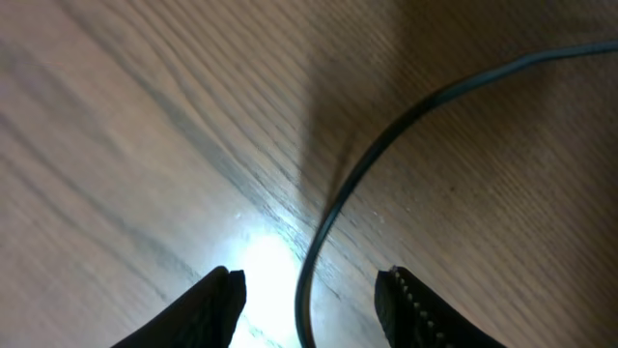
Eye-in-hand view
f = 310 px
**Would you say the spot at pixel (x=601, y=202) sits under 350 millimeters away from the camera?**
Yep

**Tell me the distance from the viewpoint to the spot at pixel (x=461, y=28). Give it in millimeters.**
141

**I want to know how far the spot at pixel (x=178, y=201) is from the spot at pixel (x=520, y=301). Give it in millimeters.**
177

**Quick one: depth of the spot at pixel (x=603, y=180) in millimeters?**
144

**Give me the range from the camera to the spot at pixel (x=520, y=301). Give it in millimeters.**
152

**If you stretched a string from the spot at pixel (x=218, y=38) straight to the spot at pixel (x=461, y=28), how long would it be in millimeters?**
112

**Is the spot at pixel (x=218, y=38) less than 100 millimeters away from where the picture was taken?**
Nope

